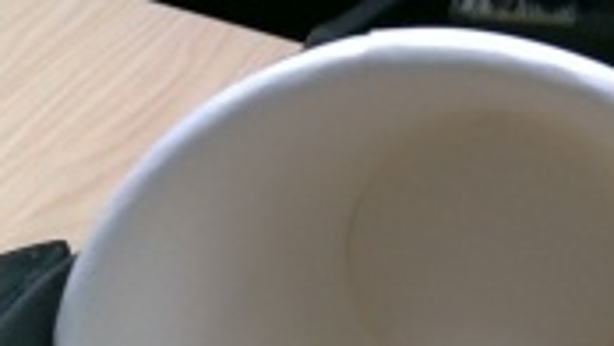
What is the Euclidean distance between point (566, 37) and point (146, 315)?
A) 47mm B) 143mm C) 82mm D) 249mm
B)
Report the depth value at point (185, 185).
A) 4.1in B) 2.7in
B)
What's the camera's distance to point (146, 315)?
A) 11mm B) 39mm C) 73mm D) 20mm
C)
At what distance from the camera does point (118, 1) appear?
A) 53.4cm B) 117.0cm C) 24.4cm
A)
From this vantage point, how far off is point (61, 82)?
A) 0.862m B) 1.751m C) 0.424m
C)
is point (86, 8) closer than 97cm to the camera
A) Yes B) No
A)
